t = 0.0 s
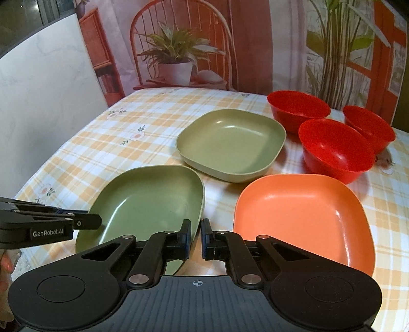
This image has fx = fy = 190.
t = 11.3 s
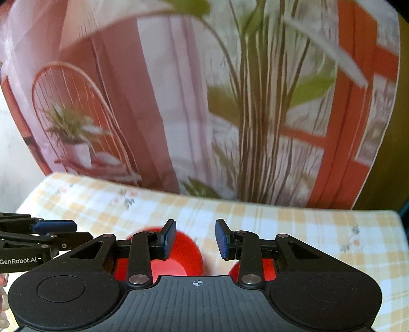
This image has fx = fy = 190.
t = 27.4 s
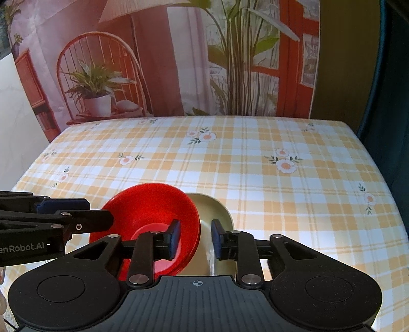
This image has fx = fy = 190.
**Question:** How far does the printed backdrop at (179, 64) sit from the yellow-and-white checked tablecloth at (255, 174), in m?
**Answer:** ~0.384 m

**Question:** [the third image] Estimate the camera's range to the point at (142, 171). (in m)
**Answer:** I'd estimate 0.355 m.

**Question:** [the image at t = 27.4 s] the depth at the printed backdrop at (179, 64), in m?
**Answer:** Somewhere near 0.470 m.

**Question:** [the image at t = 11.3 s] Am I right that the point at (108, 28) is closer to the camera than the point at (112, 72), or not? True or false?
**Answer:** true

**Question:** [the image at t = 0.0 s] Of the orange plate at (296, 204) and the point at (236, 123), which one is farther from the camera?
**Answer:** The more distant is the point at (236, 123).

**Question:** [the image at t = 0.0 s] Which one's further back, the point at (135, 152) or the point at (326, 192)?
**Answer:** The point at (135, 152), by depth.

